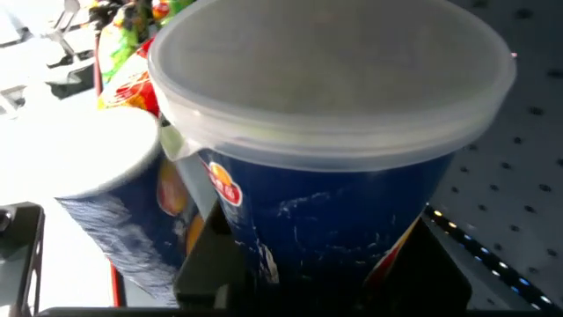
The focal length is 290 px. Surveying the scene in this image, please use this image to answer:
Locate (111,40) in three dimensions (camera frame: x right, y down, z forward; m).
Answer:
(-0.375, -0.265, 0.644)

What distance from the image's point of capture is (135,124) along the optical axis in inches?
7.22

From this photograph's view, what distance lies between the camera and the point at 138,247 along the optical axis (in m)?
0.183

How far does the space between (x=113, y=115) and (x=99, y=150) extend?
31mm

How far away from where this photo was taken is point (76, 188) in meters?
0.153

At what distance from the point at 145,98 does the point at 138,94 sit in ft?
0.041

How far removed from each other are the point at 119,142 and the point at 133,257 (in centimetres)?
7.6

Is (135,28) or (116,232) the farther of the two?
(135,28)

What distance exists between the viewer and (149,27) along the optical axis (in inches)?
27.06

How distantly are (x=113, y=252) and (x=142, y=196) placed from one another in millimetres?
46

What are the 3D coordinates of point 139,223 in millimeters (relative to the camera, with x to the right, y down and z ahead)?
(-85, 40, 175)

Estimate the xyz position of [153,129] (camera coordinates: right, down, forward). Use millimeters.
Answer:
(-78, -18, 181)

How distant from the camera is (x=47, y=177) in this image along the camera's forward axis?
0.159 metres

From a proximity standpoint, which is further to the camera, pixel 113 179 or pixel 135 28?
pixel 135 28

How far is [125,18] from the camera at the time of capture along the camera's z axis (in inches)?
25.56

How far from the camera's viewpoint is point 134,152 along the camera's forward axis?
16.9 cm

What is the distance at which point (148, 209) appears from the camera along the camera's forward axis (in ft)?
0.581

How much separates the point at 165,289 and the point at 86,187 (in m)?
0.110

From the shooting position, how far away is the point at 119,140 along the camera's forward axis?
175 mm

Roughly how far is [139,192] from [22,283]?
16.95 inches
